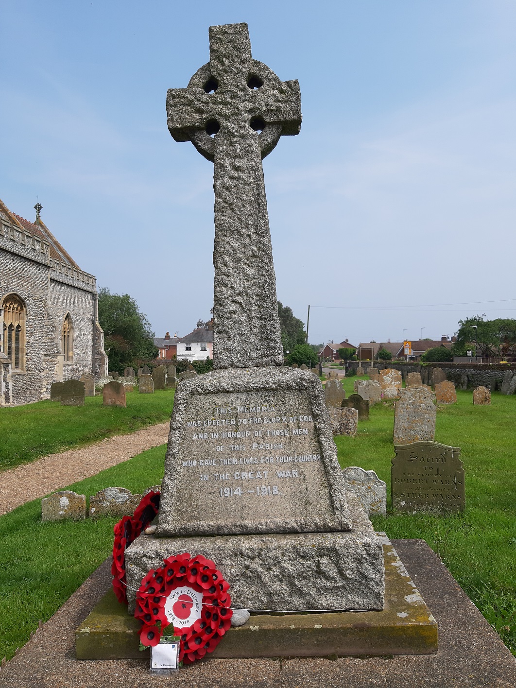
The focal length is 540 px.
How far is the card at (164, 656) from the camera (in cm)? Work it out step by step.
Edges: (160, 642), (160, 671)
Actual size ≈ 13.6 cm
Size in the image = 671 - 642 = 29 px
Depth = focal length · actual size / size in the image = 540 · 13.6 / 29 = 253.2 cm
